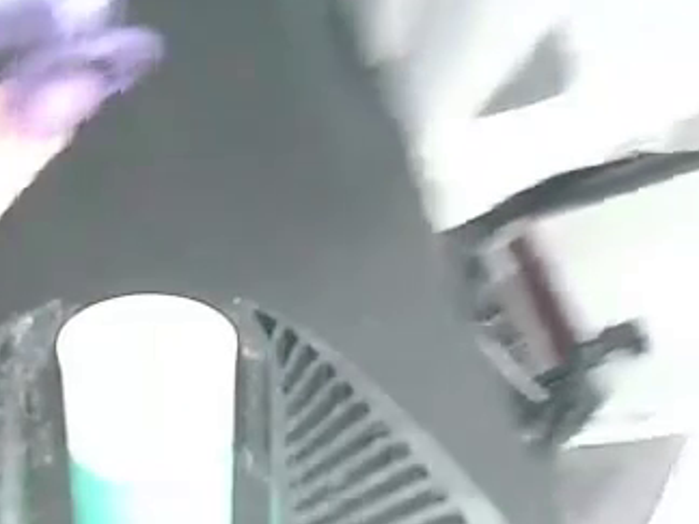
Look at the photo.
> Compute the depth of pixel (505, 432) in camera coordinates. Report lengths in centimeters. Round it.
36
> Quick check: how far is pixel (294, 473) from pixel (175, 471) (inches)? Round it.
1
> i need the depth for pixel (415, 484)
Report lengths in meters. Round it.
0.10
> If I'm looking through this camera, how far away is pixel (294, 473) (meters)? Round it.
0.10
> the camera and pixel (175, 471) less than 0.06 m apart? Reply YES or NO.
NO
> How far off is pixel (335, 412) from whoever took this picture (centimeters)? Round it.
11
